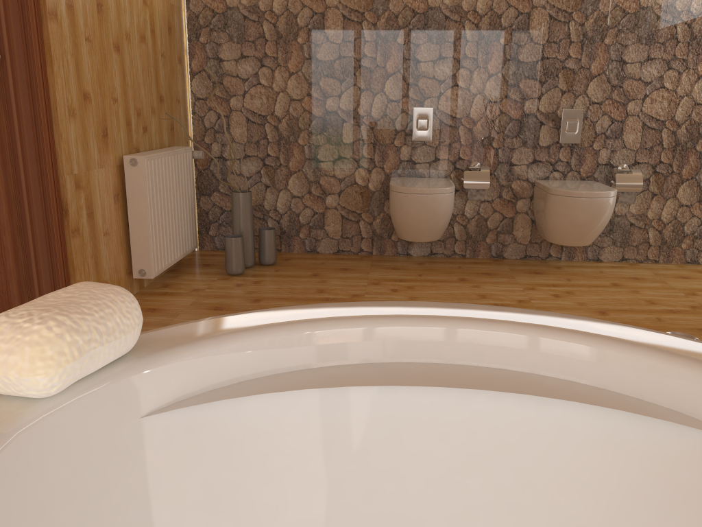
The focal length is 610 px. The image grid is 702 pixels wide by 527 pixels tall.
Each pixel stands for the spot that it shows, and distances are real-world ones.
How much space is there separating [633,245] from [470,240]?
100 cm

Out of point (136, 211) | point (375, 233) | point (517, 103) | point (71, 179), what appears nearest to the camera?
point (71, 179)

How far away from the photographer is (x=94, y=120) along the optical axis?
263 centimetres

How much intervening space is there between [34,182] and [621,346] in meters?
2.30

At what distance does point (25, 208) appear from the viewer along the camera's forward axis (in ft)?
7.70

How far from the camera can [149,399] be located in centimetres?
61

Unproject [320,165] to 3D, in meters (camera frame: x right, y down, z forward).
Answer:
(-0.19, -0.61, 3.81)

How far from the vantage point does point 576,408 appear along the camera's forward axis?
693 millimetres

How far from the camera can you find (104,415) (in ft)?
1.88

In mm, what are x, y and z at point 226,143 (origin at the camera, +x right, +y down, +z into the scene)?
(-782, -752, 3820)

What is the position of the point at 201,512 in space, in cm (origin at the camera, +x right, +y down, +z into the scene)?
(-16, 27, 67)

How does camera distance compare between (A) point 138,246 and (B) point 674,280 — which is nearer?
(A) point 138,246

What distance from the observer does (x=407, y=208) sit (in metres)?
3.36

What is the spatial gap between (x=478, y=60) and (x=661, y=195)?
1381 mm

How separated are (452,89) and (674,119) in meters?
1.32

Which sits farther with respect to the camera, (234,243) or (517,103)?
(517,103)

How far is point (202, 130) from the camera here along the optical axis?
3808 mm

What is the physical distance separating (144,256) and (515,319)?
2550 mm

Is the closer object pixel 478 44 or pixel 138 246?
pixel 138 246

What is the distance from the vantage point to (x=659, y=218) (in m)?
3.73

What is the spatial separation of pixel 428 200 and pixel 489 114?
77 centimetres

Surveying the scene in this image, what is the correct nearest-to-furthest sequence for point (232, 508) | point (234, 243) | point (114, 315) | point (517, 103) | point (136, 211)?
point (114, 315), point (232, 508), point (136, 211), point (234, 243), point (517, 103)

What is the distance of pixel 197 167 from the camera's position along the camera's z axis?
387 centimetres
